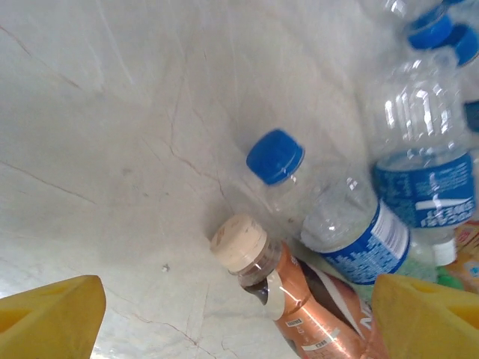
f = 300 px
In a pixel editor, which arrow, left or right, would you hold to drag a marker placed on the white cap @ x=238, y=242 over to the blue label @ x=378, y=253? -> right
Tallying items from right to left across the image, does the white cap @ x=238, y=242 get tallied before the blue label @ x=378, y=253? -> no
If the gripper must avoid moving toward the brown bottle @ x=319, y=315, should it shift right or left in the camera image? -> left
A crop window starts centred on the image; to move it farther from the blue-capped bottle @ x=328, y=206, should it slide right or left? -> left
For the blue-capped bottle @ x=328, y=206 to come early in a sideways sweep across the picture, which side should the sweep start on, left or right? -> right
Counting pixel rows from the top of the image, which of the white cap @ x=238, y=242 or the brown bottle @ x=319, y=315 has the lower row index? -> the white cap
